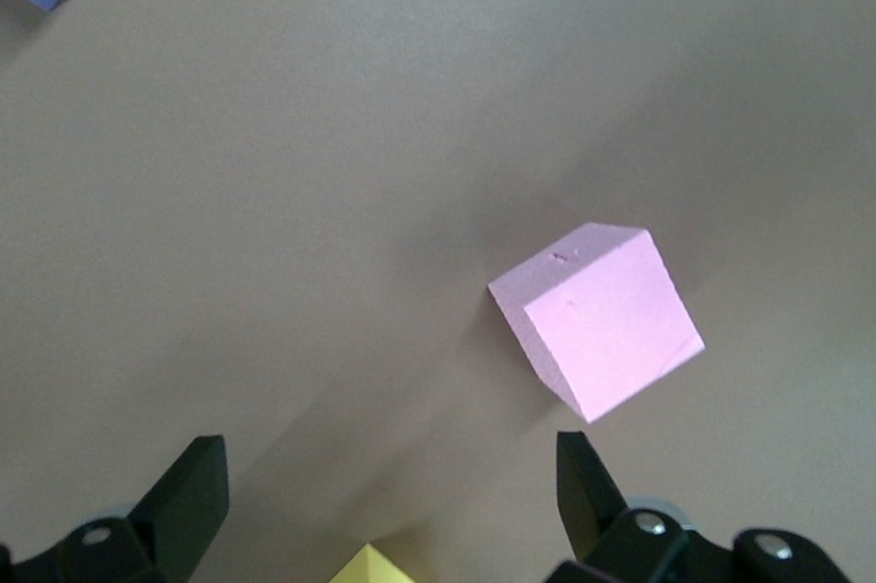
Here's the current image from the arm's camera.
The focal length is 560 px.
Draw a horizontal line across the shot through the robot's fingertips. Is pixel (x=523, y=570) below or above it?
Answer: In the shot, pixel (x=523, y=570) is below the robot's fingertips.
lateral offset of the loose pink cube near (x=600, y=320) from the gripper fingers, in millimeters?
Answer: Maybe 85mm right.
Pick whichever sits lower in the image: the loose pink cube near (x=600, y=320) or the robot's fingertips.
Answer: In the image, the robot's fingertips appear lower than the loose pink cube near (x=600, y=320).
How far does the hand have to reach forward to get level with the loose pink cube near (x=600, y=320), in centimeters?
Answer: I'd say 7.7cm.
